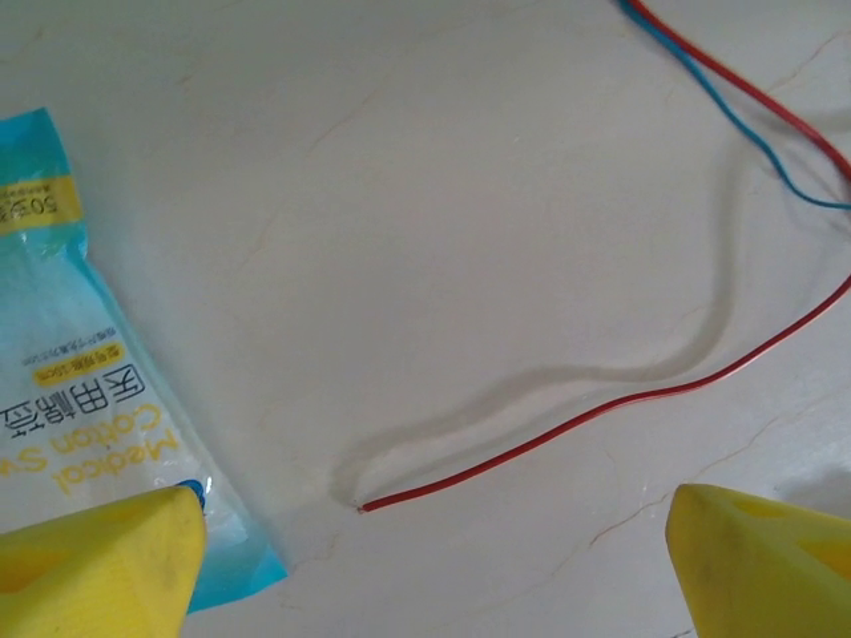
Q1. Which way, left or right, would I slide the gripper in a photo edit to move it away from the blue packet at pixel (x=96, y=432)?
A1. right

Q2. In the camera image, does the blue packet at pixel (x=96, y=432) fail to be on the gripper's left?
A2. no

